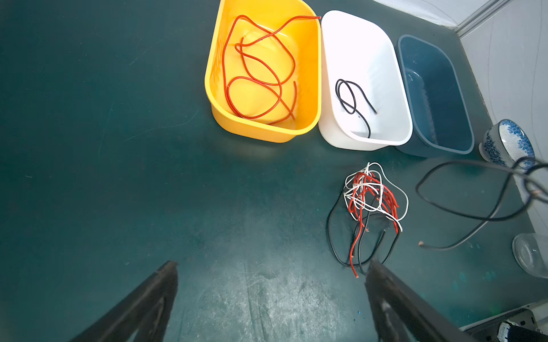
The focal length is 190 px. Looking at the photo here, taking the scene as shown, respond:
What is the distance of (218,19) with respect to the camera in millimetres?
265

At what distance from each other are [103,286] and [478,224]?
670mm

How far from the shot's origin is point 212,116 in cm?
29.8

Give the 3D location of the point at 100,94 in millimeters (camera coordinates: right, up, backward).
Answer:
(-229, 89, -258)

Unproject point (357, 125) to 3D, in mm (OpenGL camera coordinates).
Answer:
(173, 74, -382)

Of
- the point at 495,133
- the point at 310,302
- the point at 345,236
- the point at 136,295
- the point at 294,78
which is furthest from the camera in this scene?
the point at 495,133

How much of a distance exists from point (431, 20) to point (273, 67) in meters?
0.635

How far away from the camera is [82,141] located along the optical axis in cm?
23.7

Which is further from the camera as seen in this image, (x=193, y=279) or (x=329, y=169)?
(x=329, y=169)

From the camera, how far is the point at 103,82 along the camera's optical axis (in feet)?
0.862

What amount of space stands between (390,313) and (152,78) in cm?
35.2

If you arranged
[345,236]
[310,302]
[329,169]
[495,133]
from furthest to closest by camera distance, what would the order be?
[495,133] → [329,169] → [345,236] → [310,302]

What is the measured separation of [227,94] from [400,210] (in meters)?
0.370

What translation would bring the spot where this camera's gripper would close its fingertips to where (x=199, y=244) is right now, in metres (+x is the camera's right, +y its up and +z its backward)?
(-0.091, -0.045, -0.153)

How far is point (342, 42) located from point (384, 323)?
1.501ft

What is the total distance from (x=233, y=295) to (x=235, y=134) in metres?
0.208

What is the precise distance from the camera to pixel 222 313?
23.5cm

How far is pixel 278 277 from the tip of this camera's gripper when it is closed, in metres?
0.196

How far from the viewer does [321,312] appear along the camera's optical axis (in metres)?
0.271

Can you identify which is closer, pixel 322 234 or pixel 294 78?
pixel 322 234

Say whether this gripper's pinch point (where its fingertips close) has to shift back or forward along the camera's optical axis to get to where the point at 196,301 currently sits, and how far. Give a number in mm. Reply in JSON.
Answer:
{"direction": "forward", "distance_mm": 136}

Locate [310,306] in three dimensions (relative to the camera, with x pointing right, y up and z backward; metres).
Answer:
(0.057, -0.186, -0.269)

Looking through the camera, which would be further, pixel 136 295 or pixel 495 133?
pixel 495 133

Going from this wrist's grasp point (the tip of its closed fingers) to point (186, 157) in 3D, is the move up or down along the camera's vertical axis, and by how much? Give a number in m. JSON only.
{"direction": "up", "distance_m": 0.061}

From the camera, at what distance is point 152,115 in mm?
271

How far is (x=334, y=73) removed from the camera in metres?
0.399

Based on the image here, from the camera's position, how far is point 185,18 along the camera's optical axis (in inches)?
12.96
